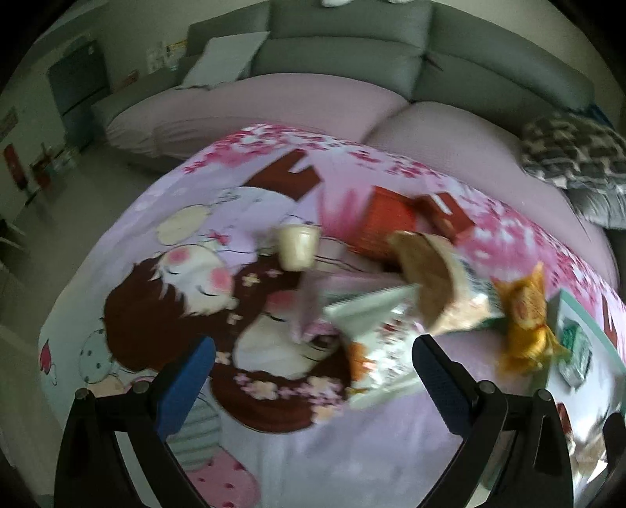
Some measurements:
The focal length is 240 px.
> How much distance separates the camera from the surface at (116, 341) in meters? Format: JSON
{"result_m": 0.170}
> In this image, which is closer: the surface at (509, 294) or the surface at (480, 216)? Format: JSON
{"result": "surface at (509, 294)"}
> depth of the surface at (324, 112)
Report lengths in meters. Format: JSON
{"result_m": 0.488}
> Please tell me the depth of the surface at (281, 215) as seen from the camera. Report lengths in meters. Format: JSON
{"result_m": 0.251}
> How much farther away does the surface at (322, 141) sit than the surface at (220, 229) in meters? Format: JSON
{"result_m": 0.118}
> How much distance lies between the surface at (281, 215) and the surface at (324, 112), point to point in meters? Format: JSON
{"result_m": 0.401}
